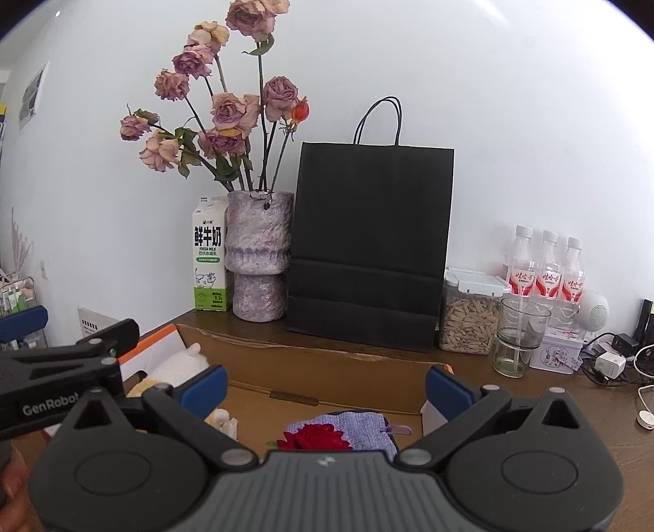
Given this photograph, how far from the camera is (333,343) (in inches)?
19.70

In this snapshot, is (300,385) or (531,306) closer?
(300,385)

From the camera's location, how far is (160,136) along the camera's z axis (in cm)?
40.0

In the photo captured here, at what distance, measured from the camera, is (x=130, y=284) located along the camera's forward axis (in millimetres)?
783

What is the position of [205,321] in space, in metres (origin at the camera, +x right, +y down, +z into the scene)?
(-0.233, 0.049, 0.550)

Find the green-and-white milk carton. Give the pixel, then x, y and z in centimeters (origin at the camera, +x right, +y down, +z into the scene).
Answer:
(211, 266), at (-23.0, -5.7, 57.0)

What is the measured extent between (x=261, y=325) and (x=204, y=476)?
0.512m

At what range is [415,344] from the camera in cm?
47.7

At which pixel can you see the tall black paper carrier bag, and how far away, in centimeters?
(370, 246), 46.7 centimeters

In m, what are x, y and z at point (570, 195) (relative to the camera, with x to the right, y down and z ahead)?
(0.476, -0.196, 0.431)

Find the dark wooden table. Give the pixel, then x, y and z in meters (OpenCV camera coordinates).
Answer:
(531,389), at (0.300, 0.137, 0.358)

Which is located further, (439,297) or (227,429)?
(439,297)

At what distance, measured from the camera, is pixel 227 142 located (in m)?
0.399

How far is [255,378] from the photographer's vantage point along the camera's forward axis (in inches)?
13.54

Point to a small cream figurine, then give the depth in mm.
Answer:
(223, 422), 221 mm

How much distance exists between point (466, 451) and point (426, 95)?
1.974ft

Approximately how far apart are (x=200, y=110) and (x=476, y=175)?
24.74 inches

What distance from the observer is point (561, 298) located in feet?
1.465

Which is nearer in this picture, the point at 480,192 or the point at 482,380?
the point at 482,380

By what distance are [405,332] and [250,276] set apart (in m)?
0.287

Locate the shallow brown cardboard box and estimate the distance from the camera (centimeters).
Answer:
(348, 368), 31.6 centimeters

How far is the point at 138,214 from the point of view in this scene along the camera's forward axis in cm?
70.9
